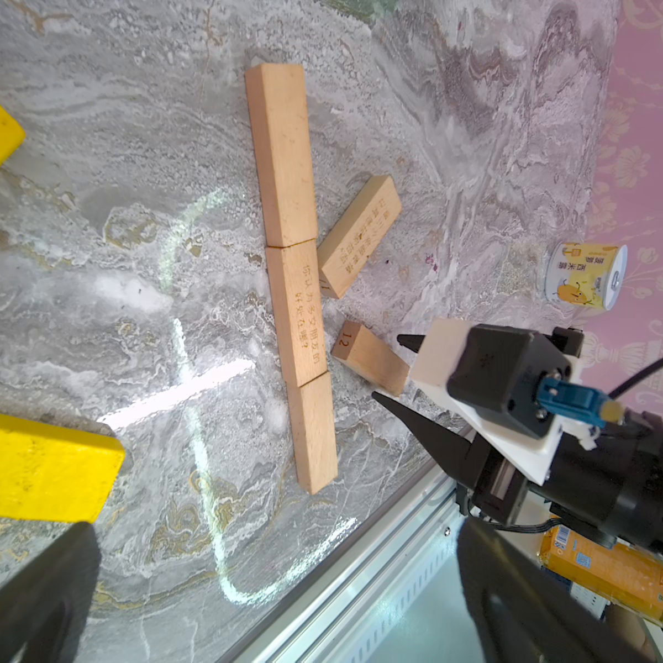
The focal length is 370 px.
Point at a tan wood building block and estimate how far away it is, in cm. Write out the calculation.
Pixel: (369, 217)
Edge pixels: (320, 287), (392, 180)
Span in the image = sqrt((392 - 320)**2 + (287 - 180)**2) = 129 px
Actual span ~ 7.8 cm
Distance from the camera = focal length * actual span / span in the image = 370 * 7.8 / 129 = 22.4 cm
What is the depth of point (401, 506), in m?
0.350
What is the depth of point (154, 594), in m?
0.195
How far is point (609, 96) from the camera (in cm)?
52.7
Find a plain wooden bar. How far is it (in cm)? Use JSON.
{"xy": [273, 84], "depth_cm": 16.4}
